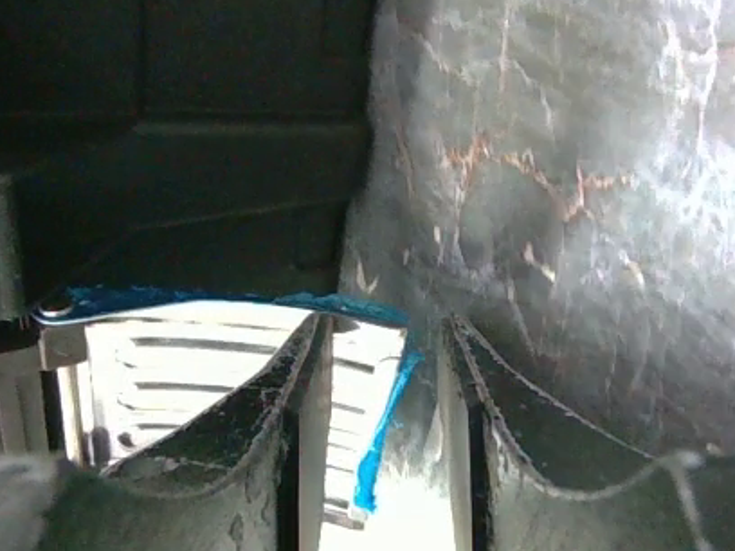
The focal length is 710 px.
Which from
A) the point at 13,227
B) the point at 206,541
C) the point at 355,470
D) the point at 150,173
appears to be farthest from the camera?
the point at 355,470

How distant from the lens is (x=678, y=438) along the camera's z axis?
0.351ft

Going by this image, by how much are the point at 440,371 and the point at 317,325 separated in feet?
0.099

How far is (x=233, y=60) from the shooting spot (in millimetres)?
153

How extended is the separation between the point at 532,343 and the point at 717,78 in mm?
60

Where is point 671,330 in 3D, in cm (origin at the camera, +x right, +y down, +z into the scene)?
(4.6, 0.8, 10.6)

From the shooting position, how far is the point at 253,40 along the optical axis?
15.4 cm

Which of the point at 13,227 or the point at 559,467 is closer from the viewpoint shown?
the point at 559,467

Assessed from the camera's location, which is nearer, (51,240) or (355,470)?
(51,240)

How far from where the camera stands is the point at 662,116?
102 mm

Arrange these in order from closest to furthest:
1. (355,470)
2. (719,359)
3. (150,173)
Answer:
(719,359) < (150,173) < (355,470)

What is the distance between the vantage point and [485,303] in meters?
0.147

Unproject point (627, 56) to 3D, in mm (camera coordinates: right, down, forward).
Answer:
(40, -34, 106)

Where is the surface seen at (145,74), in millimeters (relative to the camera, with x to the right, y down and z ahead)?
(-45, -41, 143)

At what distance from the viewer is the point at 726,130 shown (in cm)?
9.3

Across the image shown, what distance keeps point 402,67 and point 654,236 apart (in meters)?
0.081

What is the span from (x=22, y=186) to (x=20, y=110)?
0.016m

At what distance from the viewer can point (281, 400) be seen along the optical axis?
97 mm

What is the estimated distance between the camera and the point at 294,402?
0.098 m

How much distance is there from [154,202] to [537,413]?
0.096 m

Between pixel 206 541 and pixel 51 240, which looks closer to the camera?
pixel 206 541

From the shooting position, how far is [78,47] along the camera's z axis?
134 millimetres

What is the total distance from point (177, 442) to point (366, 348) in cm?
9.7
